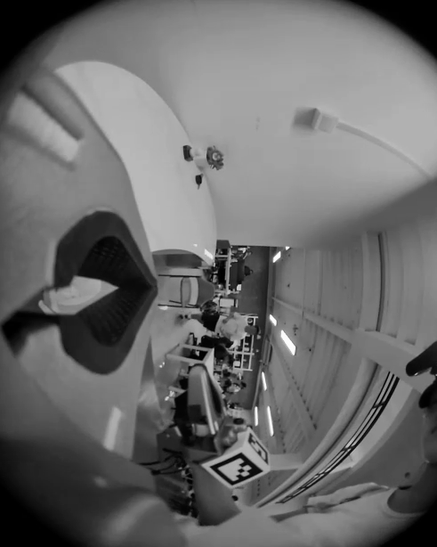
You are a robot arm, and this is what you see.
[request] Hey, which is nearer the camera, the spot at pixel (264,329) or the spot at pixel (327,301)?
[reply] The spot at pixel (327,301).
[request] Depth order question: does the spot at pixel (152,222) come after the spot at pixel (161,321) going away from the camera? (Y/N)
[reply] N.
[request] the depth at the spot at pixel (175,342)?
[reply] 2.36 metres.
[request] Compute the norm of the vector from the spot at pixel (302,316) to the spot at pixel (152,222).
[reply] 3.30 metres.
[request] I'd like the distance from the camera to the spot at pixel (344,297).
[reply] 1.57 metres.
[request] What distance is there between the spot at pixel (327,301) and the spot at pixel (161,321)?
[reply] 2.92 metres.
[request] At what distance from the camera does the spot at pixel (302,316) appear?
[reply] 2.64 metres.
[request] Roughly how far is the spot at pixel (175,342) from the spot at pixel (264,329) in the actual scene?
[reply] 3.58 metres.
